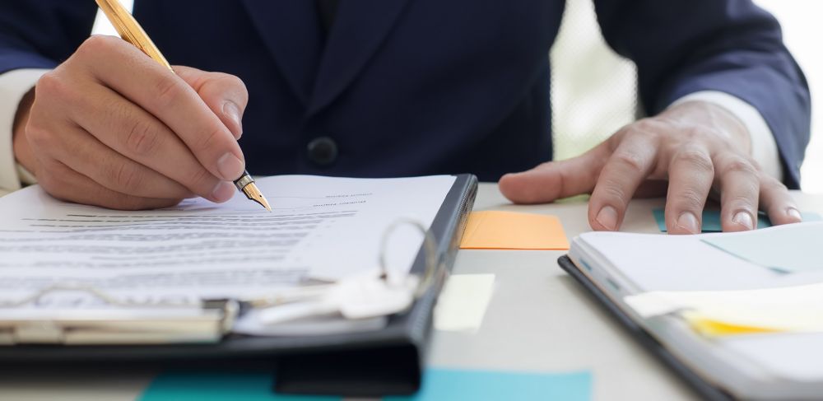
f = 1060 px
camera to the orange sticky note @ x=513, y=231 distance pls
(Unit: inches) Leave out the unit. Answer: 24.5
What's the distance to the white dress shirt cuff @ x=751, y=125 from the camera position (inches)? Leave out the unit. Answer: 29.9
